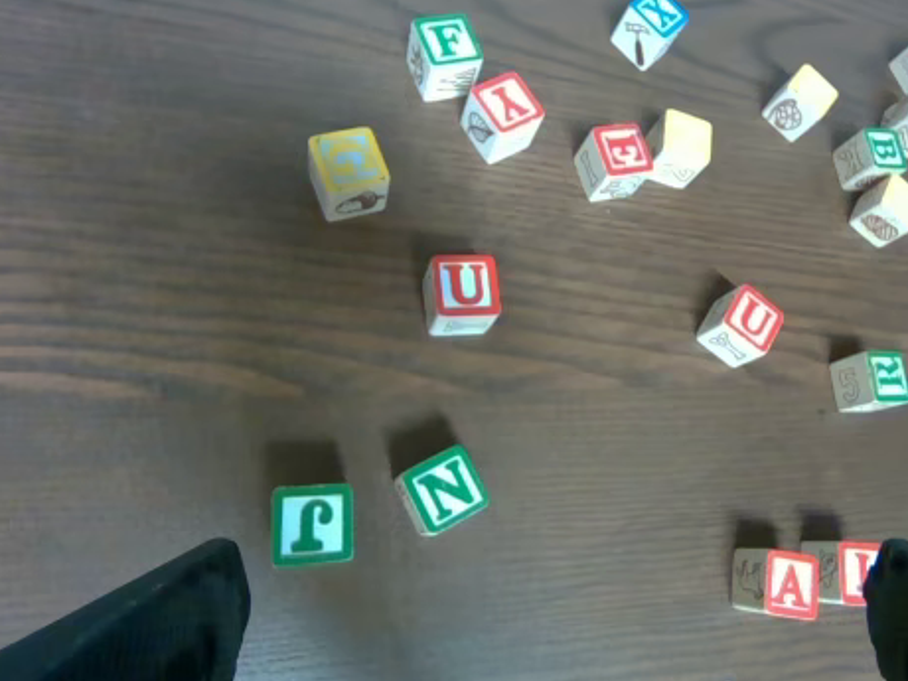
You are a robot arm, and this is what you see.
- Which way should the gripper move sideways to back away from the cube @ (312, 508), right or left, from the camera's view?
- Right
- Would you need to add to the red-edged block @ (790, 565)'s x-coordinate to reach the centre's x?
- No
- Suppose another picture is butted against this photo's left edge. Is the cube @ (312, 508) nearer that shared border than the opposite edge?
- Yes
- To move the red-edged block @ (790, 565) toward the middle of the image, do I slide it left or right?
- Left
